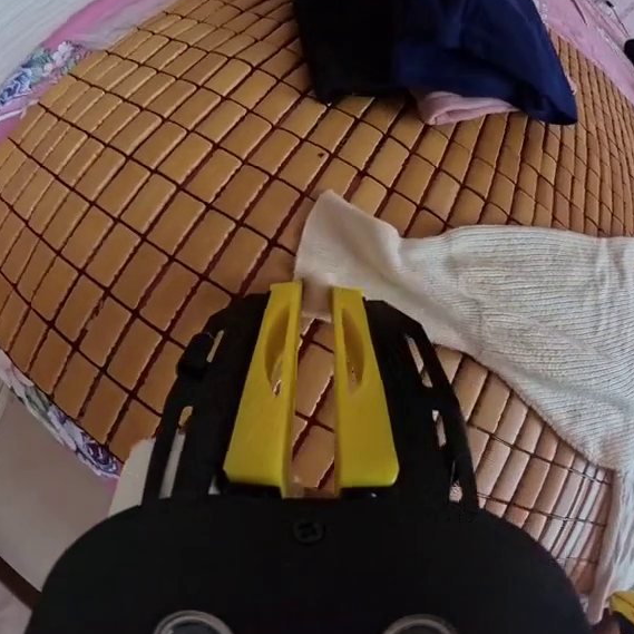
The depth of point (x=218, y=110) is 19.2 centimeters.
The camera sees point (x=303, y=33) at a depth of 20.2 centimeters.
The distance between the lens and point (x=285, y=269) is 18.6 centimeters.
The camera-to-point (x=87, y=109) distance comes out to 17.6 centimeters.
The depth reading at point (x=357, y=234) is 19.4 centimeters.
